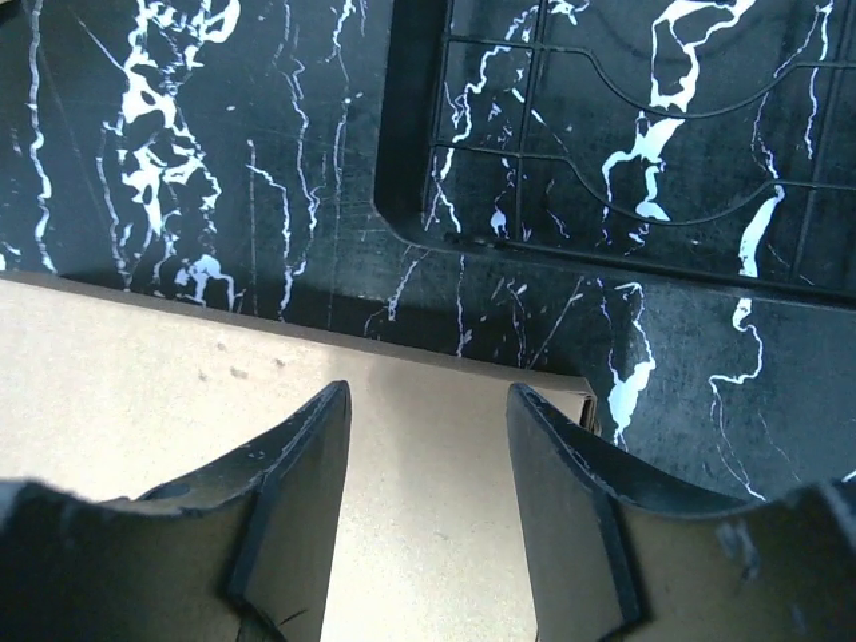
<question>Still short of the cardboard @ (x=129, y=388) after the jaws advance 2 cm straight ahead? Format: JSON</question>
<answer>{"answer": true}</answer>
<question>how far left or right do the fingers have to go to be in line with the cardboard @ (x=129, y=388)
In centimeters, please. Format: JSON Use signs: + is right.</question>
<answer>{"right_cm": -12.3}</answer>
